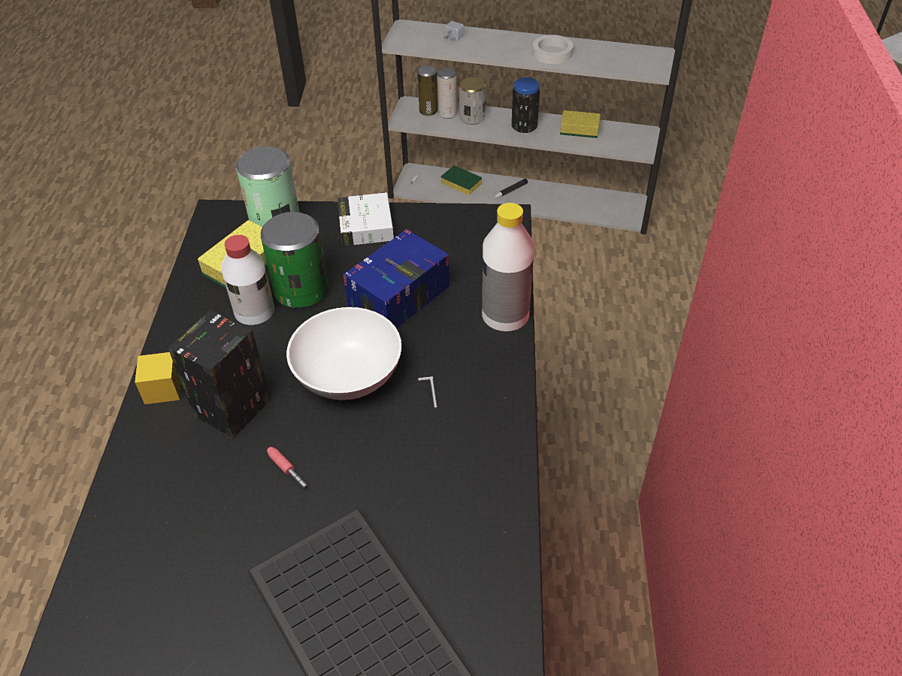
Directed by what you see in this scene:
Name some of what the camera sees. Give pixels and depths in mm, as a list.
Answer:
- bowl (344,352): 1098 mm
- box (398,278): 1108 mm

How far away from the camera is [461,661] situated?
82.2 centimetres

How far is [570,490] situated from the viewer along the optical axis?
1.931 meters

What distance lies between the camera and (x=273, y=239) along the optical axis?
1087 mm

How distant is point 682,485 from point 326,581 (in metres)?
0.807

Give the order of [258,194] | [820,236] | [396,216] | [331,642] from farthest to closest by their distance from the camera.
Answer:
[396,216]
[258,194]
[820,236]
[331,642]

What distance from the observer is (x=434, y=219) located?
1.277m

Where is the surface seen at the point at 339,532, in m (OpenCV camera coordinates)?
(-0.117, 0.204, 0.913)

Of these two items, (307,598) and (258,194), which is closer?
(307,598)

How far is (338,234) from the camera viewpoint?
1.258m

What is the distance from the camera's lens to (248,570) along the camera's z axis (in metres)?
0.890

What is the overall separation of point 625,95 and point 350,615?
2511mm

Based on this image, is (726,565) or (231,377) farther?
(726,565)

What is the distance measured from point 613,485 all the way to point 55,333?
1.480m

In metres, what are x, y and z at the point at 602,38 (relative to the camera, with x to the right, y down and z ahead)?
(0.566, -1.120, 3.253)

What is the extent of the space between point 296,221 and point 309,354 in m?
0.173

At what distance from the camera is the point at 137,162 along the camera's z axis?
2.777 m

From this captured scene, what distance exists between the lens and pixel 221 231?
1267mm
